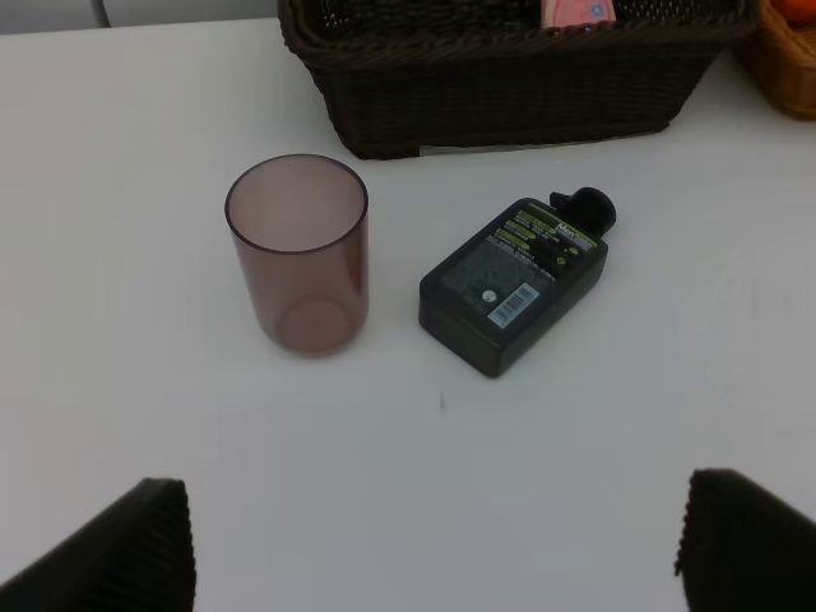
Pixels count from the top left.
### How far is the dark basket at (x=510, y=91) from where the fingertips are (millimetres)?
417 millimetres

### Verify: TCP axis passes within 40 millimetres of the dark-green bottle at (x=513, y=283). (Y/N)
N

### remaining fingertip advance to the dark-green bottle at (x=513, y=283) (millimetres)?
301 millimetres

